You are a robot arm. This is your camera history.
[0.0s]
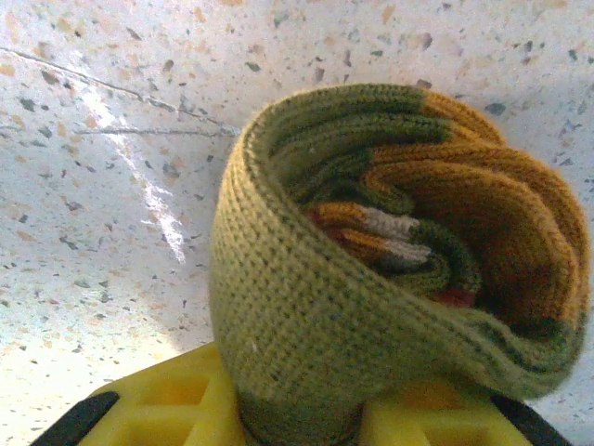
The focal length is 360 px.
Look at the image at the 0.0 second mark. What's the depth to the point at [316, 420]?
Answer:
2.4 in
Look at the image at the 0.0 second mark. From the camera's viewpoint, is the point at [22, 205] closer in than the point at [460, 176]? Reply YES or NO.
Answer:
NO
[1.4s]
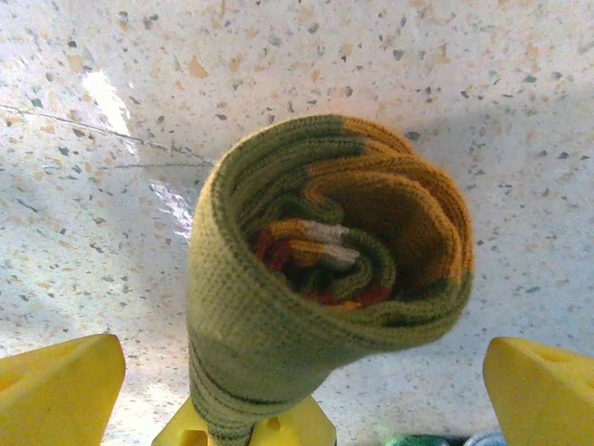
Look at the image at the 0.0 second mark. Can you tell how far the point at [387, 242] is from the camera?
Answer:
2.6 in
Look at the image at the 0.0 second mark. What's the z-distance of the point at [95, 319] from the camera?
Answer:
4.5 in
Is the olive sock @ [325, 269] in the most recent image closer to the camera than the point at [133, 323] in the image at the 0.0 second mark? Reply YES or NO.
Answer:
YES
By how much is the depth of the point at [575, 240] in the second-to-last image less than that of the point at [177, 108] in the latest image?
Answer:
1.2 in
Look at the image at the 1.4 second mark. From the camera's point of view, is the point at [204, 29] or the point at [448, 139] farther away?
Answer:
the point at [448, 139]
